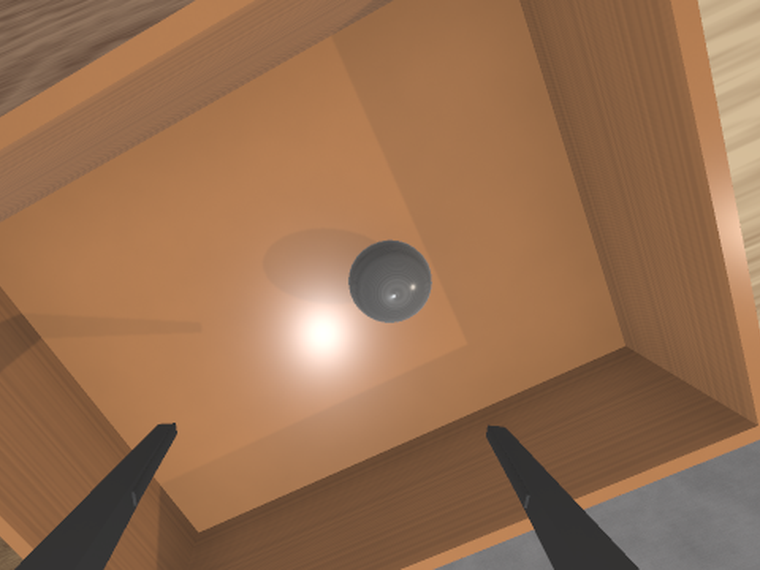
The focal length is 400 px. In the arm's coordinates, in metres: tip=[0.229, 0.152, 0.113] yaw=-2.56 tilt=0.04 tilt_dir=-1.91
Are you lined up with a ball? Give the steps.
Ball: at (390, 281)
Spot straight below the gripper: (328, 332)
Gap right in the image: about 0.026 m
Gap up in the image: about 0.041 m
Image right, in the arm's axes = (cos(yaw), sin(yaw)) = (cos(-2.56), sin(-2.56)) = (-0.836, -0.549)
Image up, in the arm's axes = (-sin(yaw), cos(yaw)) = (0.549, -0.836)
Move = gap right * image right + gap up * image up = 0.026 * (-0.836, -0.549) + 0.041 * (0.549, -0.836) = (0.001, -0.049) m
New position = tip + move = (0.229, 0.152) + (0.001, -0.049) = (0.230, 0.103) m
Length of the move = sqrt(0.001^2 + (-0.049)^2) = 0.049 m
Lined up (within 0.02 m)? 0.049 >= 0.02, so no
